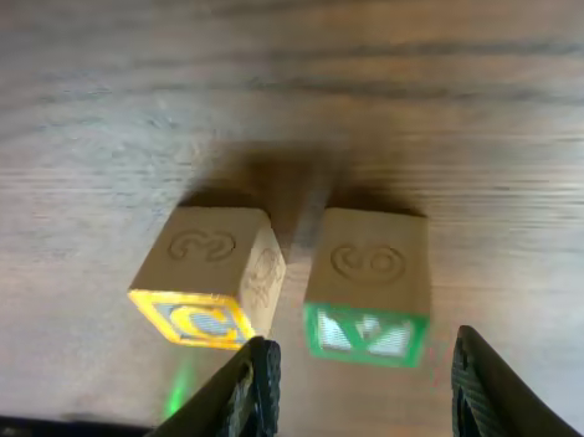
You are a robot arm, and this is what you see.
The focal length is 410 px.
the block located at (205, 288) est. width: 0.040 metres.
